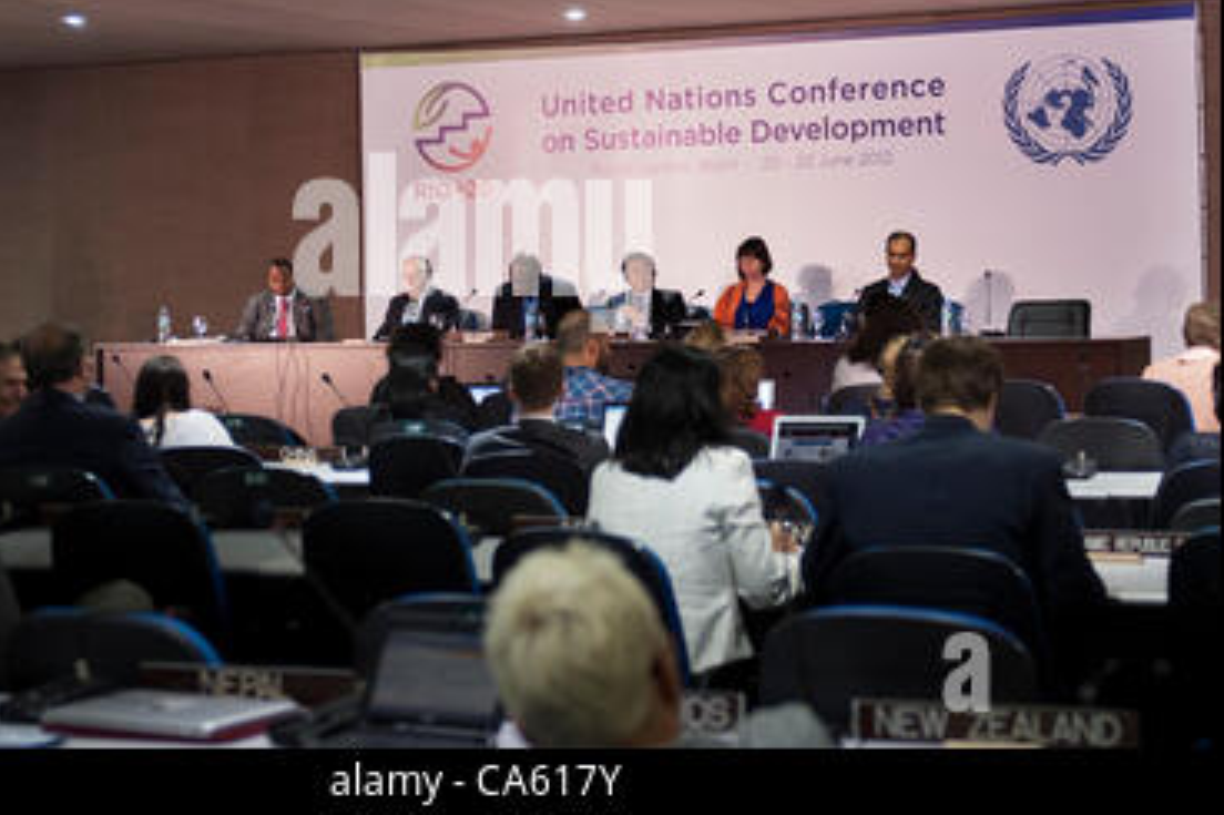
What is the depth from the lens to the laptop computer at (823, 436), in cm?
548.4
